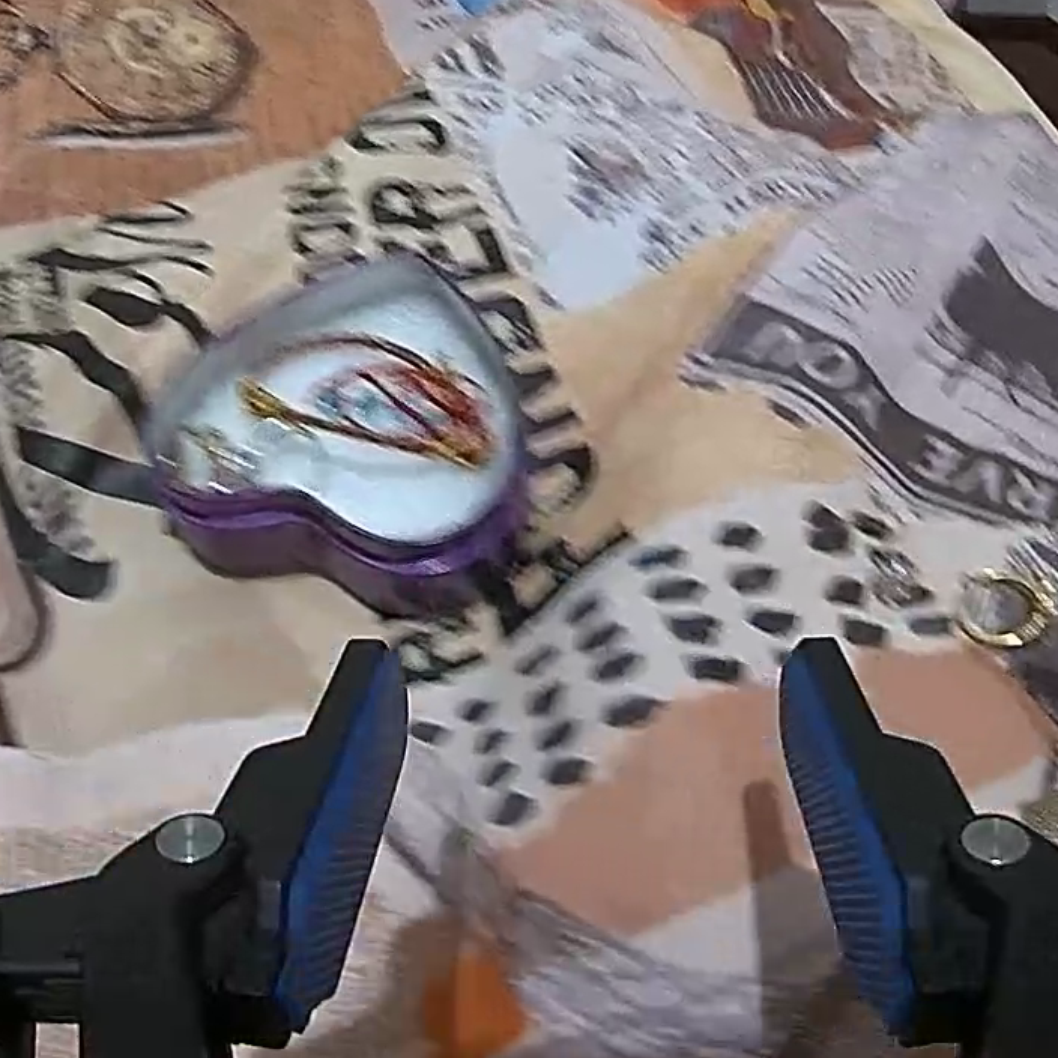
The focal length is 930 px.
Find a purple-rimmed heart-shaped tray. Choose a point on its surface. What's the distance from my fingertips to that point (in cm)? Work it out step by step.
Where the fingertips would meet: pixel (594, 671), depth ≈ 13.1 cm
Purple-rimmed heart-shaped tray: pixel (263, 496), depth ≈ 21.2 cm
Forward = object depth − fingertip depth = 21.2 − 13.1 = 8.1 cm
Right of the fingertips ≈ -8.0 cm
Down from the fingertips ≈ -1.9 cm
Straight-line distance = √(forward² + right² + down²) = √(8.1² + (-8.0)² + (-1.9)²) = 11.5 cm
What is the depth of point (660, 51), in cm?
45.6
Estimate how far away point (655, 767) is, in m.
0.17
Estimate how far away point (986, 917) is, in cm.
6.9
